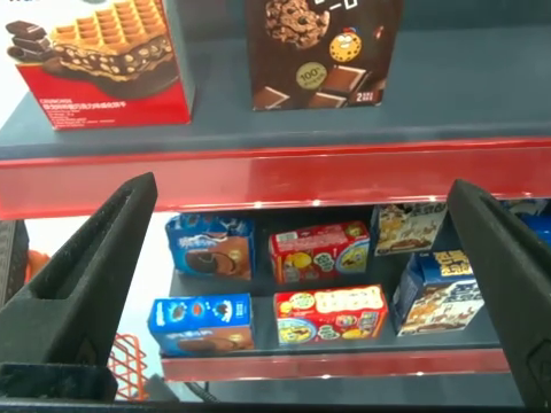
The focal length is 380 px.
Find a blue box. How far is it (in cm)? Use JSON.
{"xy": [211, 239], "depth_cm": 57.9}
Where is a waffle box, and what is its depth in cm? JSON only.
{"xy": [94, 51], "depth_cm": 21.3}
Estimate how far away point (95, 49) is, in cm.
21.3
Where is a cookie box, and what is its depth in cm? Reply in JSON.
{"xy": [324, 316], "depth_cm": 50.4}
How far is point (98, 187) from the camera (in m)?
0.247
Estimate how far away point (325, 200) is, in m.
0.251
